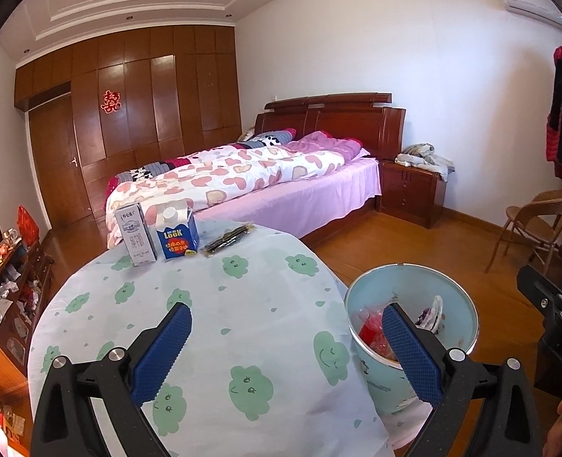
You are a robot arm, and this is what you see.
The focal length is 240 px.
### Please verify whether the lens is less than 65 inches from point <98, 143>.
no

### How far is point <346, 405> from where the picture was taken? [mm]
194

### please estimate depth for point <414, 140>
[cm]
183.7

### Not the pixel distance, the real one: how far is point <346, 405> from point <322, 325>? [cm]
10.5

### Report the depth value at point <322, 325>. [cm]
26.9

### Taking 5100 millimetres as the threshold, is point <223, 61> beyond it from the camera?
no

